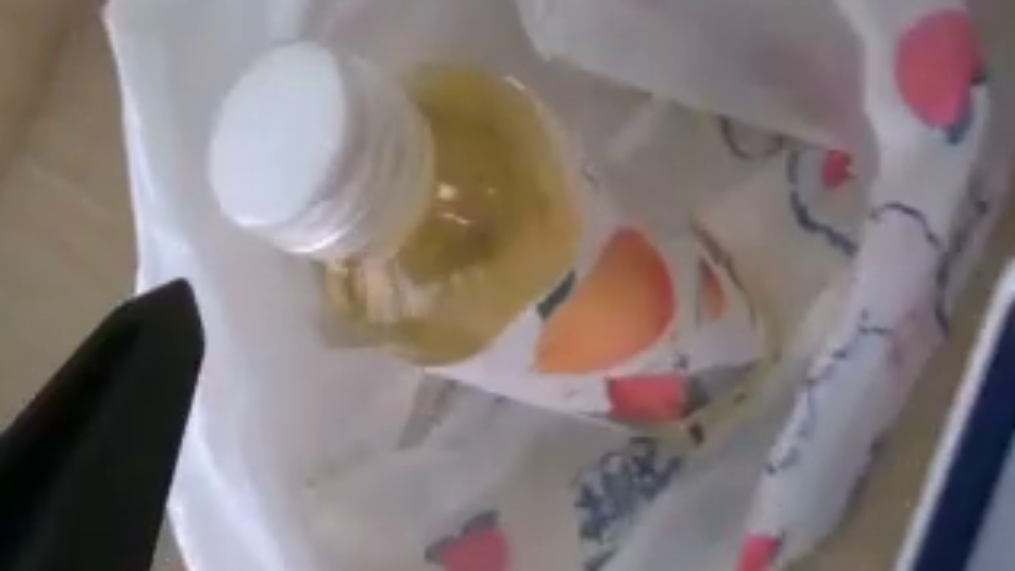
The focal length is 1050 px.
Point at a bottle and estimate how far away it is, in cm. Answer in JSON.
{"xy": [403, 177], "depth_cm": 20.6}
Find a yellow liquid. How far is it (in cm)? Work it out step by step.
Location: (432, 298)
Endpoints: (408, 360), (523, 89)
Size in pixels = √((523 − 408)² + (360 − 89)²) = 294 px
True size ≈ 6.3 cm
Depth = focal length × true size ÷ size in pixels = 1050 × 6.3 ÷ 294 = 22.5 cm
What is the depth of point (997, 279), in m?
0.285
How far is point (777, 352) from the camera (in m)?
0.302
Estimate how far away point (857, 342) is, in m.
0.254
